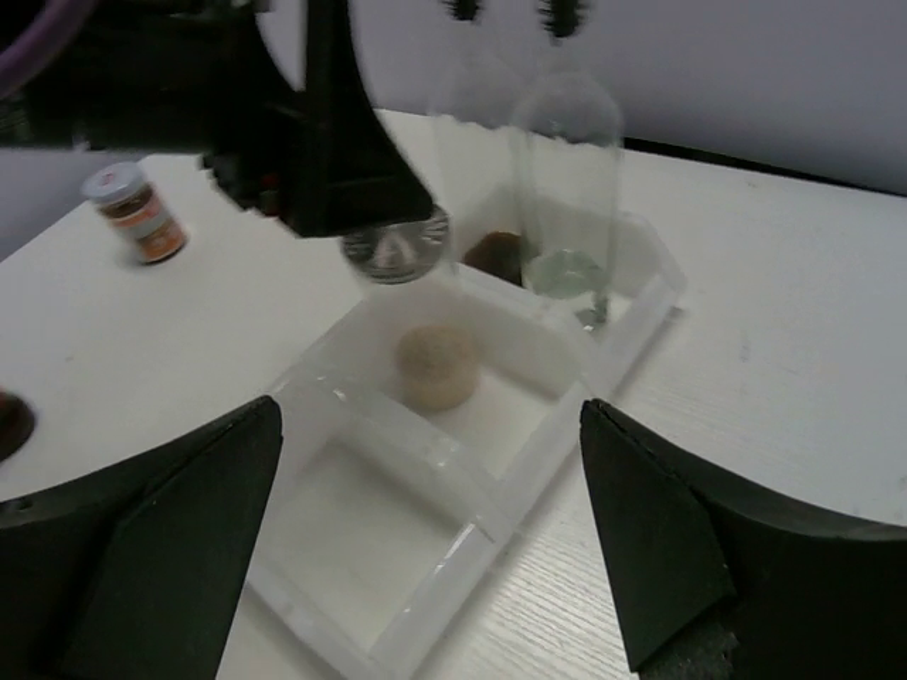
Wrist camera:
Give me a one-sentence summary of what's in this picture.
Dark gripper fingers frame a white divided tray on a white table, with a round beige item in one compartment, clear bottles with dark tops at the back, a small jar off to the left, and another dark gripper-like arm reaching in from the upper left.

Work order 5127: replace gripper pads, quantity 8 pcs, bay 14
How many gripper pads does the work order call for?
It calls for 8 pcs.

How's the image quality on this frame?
It's soft and a bit blurry, with dim, muted colours.

Looking at the image, is the point at (404, 247) situated on the gripper's left or right?
Left.

